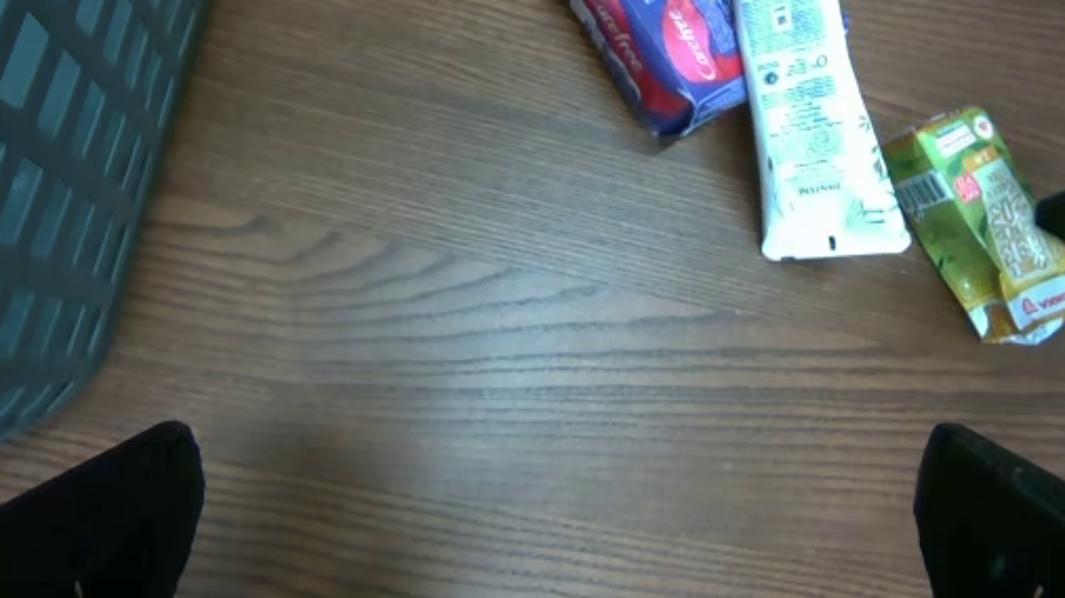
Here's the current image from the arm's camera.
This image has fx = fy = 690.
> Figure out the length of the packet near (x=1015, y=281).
139 mm
